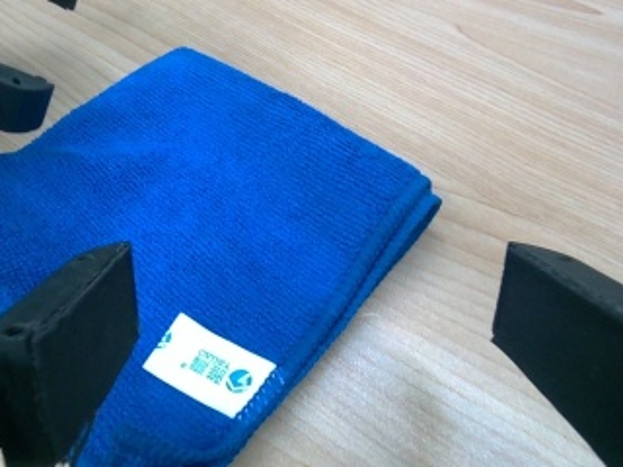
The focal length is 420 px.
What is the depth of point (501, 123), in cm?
19.1
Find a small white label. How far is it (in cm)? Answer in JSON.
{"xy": [203, 364], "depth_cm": 13.3}
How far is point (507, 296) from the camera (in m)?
0.089
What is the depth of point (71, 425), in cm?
6.7
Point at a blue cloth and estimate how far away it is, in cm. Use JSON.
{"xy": [269, 213], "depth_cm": 15.6}
